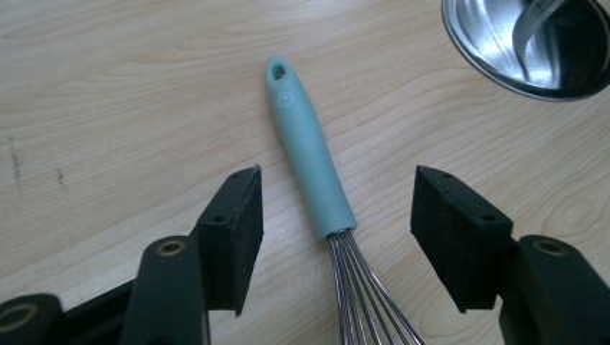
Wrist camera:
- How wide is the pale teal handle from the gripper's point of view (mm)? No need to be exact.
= 22
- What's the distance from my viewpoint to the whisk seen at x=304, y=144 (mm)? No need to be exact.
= 173
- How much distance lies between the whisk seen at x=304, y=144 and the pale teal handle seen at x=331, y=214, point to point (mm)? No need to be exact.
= 43
